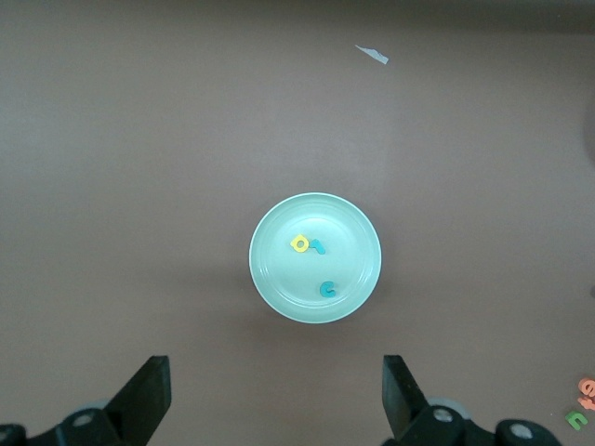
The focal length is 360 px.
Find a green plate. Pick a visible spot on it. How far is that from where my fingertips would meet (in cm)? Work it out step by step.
Where the fingertips would meet: at (277, 363), depth ~ 16.4 cm
Green plate: at (314, 246), depth ~ 55.6 cm
Ahead = object depth - fingertip depth = 55.6 - 16.4 = 39.2 cm
Right of the fingertips ~ 3.2 cm
Down from the fingertips ~ -3.2 cm
Straight-line distance = sqrt(ahead**2 + right**2 + down**2) = sqrt(39.2**2 + 3.2**2 + (-3.2)**2) = 39.5 cm
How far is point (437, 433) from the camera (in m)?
0.10
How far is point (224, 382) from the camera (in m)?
0.58
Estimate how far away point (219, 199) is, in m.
0.56
